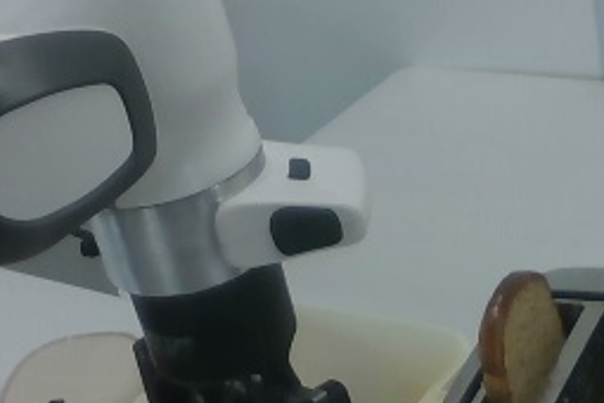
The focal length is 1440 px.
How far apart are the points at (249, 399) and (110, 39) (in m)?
0.203
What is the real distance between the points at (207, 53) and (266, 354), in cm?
15.2
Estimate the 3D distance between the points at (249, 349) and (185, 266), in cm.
5.8
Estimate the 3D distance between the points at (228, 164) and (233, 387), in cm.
12.8
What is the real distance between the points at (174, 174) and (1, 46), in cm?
9.9
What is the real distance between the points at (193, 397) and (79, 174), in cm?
18.8
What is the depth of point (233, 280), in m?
0.692
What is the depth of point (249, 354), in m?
0.685
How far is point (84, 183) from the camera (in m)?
0.576
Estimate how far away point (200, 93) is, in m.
0.617
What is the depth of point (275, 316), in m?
0.690
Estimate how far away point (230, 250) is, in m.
0.647
